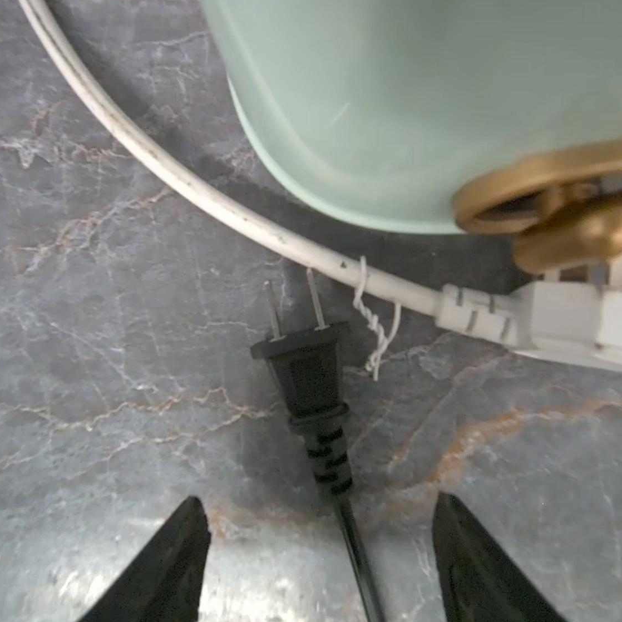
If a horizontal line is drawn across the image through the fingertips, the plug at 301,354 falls above it.
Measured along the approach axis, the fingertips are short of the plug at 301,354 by 0.021 meters.
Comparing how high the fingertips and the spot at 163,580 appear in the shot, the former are higher.
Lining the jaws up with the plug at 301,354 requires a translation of 0.006 meters to the left and 0.031 meters up.
